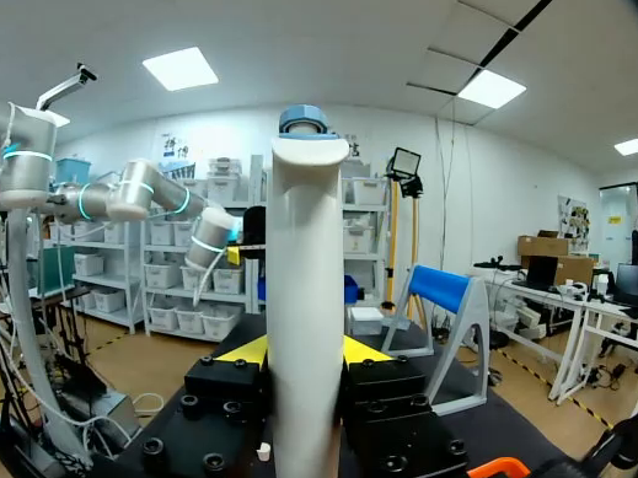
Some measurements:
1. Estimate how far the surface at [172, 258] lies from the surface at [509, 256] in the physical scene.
~4.18 m
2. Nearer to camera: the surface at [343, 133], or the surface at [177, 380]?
The surface at [177, 380]
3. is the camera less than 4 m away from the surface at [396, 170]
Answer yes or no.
Yes
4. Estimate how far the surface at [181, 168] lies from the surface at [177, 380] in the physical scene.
~2.29 m
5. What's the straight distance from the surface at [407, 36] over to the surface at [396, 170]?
~1.13 m
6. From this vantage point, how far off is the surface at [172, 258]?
~2.59 m
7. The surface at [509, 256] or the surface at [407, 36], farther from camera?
The surface at [509, 256]
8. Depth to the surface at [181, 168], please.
~2.67 m
